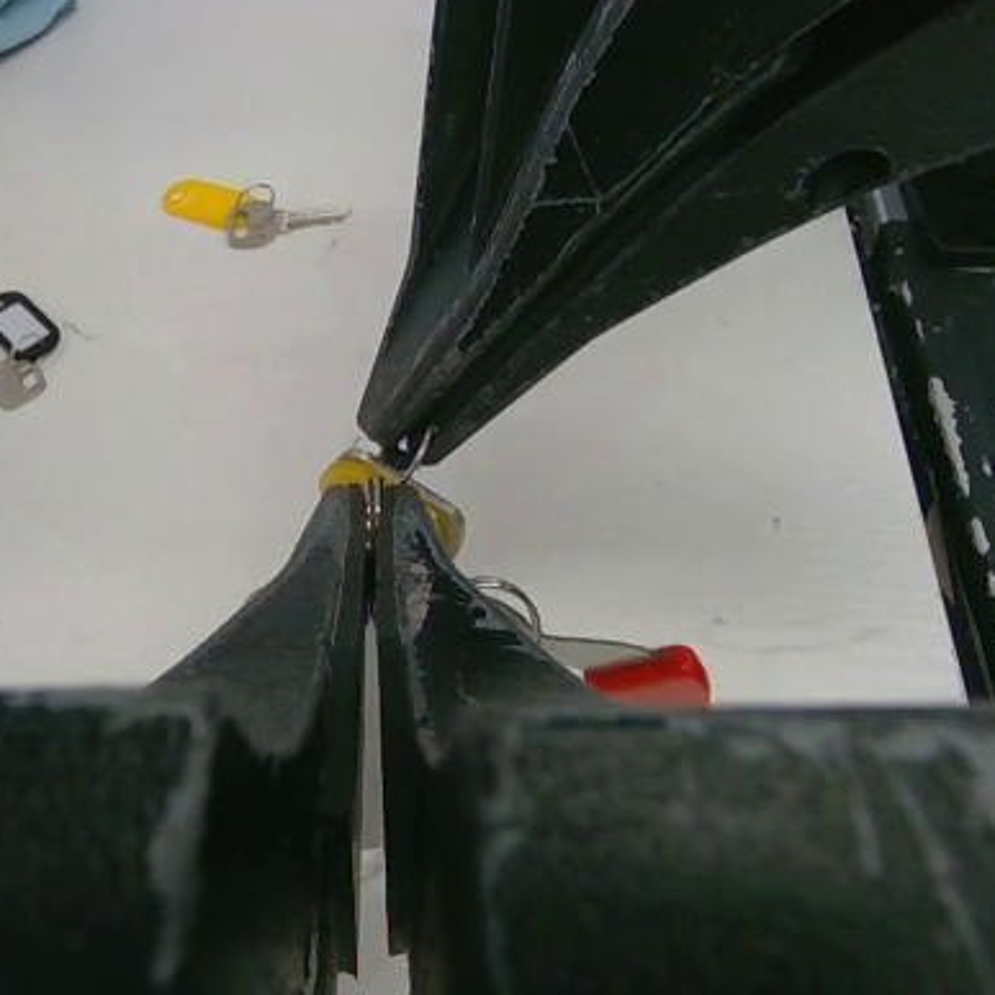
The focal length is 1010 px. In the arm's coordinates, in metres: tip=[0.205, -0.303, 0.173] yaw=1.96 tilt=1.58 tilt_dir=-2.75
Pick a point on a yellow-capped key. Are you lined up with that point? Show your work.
Yellow-capped key: at (194, 199)
Where the gripper would land, going straight down: (481, 825)
Offset right in the image ≈ -0.110 m
Offset up in the image ≈ 0.269 m
Image right, in the arm's axes = (cos(yaw), sin(yaw)) = (cos(1.96), sin(1.96)) = (-0.379, 0.925)
Image up, in the arm's axes = (-sin(yaw), cos(yaw)) = (-0.925, -0.379)
Move = offset right · image right + offset up · image up = -0.110 · (-0.379, 0.925) + 0.269 · (-0.925, -0.379) = (-0.207, -0.204) m
Goal = tip + move = (0.205, -0.303) + (-0.207, -0.204) = (-0.002, -0.507) m
Length of the move = √((-0.207)² + (-0.204)²) = 0.291 m
Lined up (within 0.02 m)? 0.291 ≥ 0.02, so no
